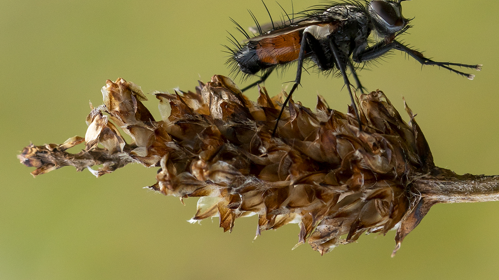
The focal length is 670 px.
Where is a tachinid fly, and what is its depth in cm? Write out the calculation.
Location: (330, 42)
Edges: (231, 52), (480, 66)
Span in pixels = √((480 - 231)² + (66 - 52)²) = 249 px
Actual span ≈ 1.2 cm
Depth = focal length · actual span / span in pixels = 670 · 1.2 / 249 = 3.2 cm
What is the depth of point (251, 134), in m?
0.03
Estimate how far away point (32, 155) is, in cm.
2.4
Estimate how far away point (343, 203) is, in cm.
2.6
